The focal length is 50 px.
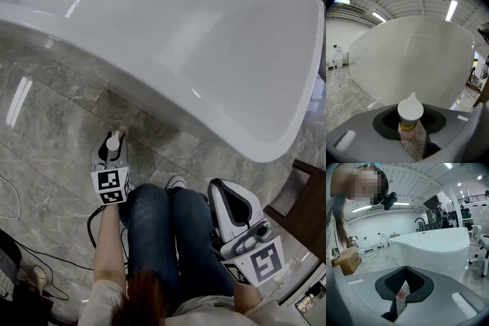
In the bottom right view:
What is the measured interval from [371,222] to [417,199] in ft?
12.058

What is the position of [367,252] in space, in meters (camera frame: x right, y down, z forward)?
(-2.642, 0.563, 2.654)

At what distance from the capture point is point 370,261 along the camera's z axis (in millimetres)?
1344

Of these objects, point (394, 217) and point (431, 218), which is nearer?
point (431, 218)

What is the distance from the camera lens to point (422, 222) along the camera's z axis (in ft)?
14.996

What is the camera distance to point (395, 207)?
3214mm

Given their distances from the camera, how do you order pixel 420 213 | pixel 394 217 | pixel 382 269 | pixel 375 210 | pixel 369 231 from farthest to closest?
pixel 420 213, pixel 394 217, pixel 369 231, pixel 375 210, pixel 382 269

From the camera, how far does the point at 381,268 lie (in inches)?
36.52

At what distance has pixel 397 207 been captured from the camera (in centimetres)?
322.7

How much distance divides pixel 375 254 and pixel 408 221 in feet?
12.023

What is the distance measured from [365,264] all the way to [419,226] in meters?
4.789

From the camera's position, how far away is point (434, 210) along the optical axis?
290.5 centimetres

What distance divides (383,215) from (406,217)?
6.246 feet

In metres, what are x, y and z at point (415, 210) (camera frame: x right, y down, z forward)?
(0.707, -3.130, 3.892)

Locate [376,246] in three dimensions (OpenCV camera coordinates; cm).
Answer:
(-218.3, 13.8, 311.4)

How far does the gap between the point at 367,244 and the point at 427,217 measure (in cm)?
494.1

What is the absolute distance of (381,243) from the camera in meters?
3.365

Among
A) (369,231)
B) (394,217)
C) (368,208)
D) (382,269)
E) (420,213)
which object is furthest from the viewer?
(420,213)

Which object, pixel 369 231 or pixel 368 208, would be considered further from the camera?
pixel 369 231

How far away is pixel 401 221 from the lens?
3.809 meters

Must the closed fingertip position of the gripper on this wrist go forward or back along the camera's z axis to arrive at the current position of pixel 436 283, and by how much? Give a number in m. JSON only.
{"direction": "back", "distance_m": 0.030}

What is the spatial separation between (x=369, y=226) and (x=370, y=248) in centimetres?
166.1

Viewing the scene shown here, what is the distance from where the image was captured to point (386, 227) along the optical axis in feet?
11.169

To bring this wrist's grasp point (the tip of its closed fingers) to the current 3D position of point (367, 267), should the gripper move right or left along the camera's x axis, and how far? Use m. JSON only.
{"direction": "left", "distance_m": 1.036}

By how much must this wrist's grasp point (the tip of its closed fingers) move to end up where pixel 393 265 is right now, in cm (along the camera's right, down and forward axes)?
(-28.8, 40.4, 88.5)

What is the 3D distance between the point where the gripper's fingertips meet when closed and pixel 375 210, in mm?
3851

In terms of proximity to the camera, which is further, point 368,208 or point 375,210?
point 375,210
